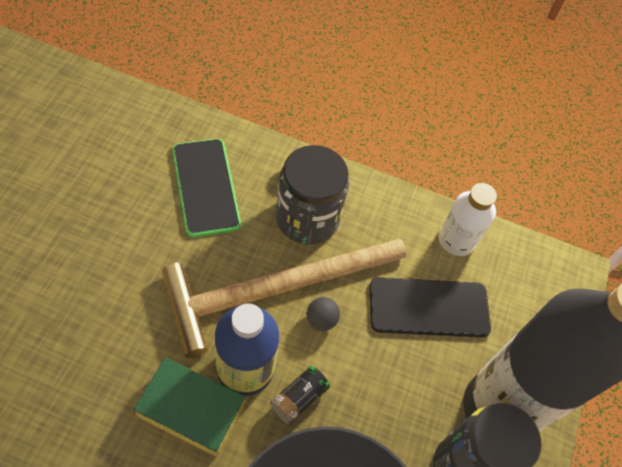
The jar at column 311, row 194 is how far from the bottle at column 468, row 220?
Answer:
0.193 m.
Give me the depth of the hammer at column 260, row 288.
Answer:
0.815 m.
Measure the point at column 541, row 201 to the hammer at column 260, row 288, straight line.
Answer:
1.398 m.
